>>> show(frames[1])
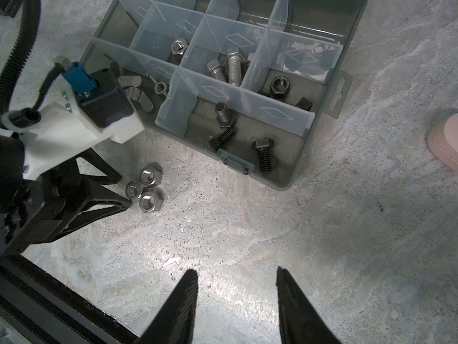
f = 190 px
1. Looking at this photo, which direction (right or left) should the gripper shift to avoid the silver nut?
right
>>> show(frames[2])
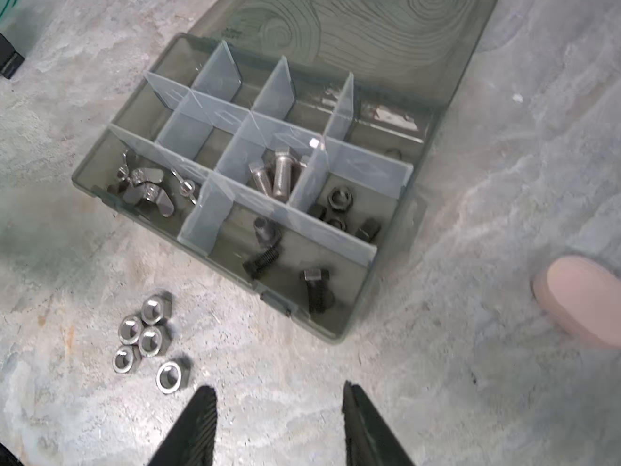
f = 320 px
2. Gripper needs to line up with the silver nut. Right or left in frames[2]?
left
